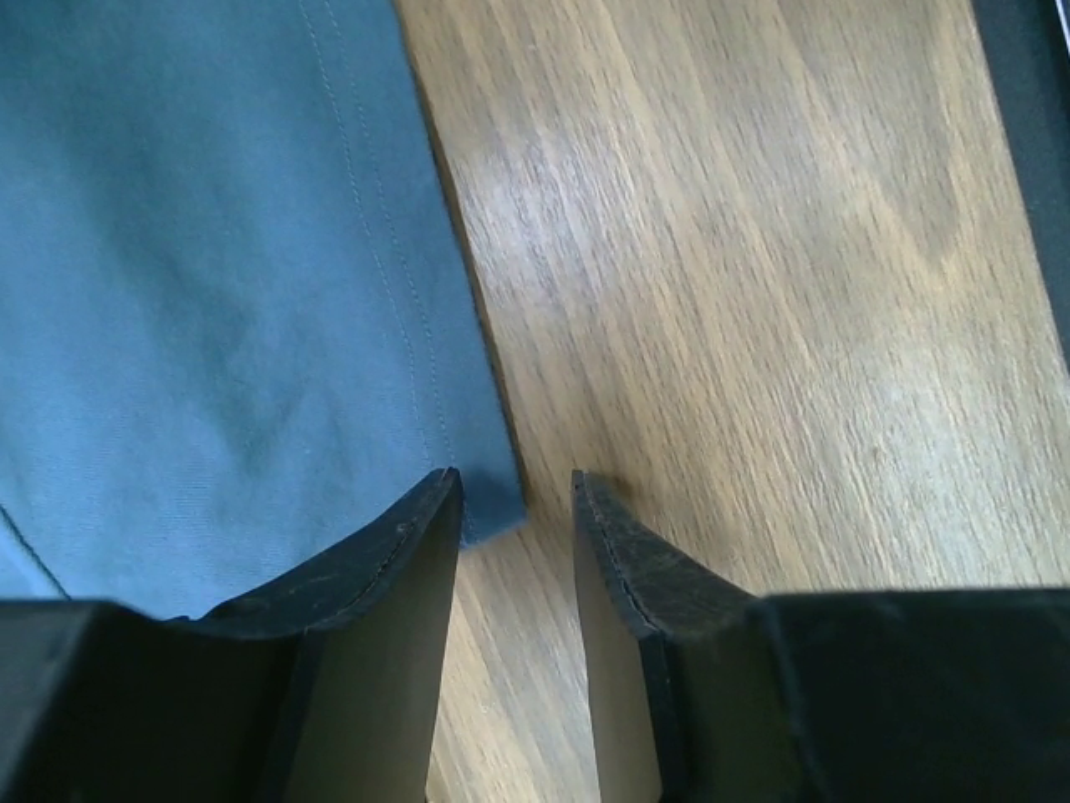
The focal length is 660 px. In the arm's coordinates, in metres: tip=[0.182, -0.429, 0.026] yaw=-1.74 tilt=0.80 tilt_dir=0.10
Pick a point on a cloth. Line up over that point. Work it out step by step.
Cloth: pixel (243, 355)
Going straight down, the gripper lands at: (521, 476)
Offset right in the image: about -0.073 m
Offset up in the image: about 0.028 m
Image right, in the arm's axes = (cos(yaw), sin(yaw)) = (cos(-1.74), sin(-1.74)) = (-0.168, -0.986)
Image up, in the arm's axes = (-sin(yaw), cos(yaw)) = (0.986, -0.168)
Move = offset right * image right + offset up * image up = -0.073 * (-0.168, -0.986) + 0.028 * (0.986, -0.168) = (0.040, 0.067) m
Target = tip + move = (0.182, -0.429) + (0.040, 0.067) = (0.222, -0.362) m
Length of the move = sqrt(0.040^2 + 0.067^2) = 0.078 m
Lined up before the move (within 0.02 m)? 0.078 >= 0.02, so no
